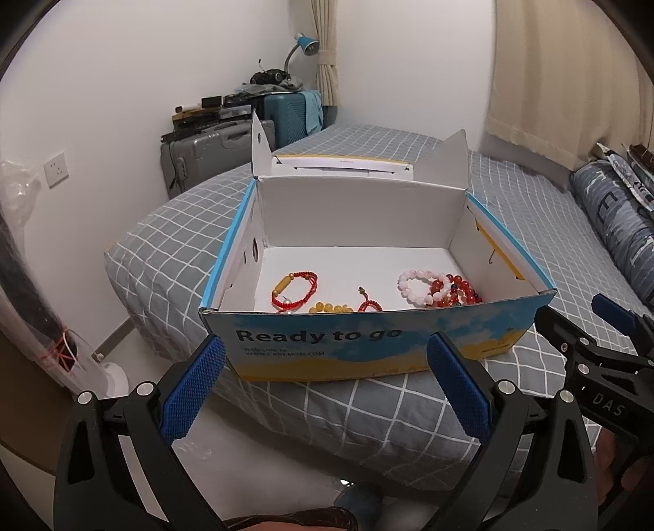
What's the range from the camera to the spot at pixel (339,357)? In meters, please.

0.202

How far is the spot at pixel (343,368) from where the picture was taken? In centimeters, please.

21.7

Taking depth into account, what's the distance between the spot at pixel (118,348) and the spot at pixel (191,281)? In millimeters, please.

904

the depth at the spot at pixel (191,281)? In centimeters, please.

33.3

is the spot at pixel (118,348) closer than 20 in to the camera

Nope

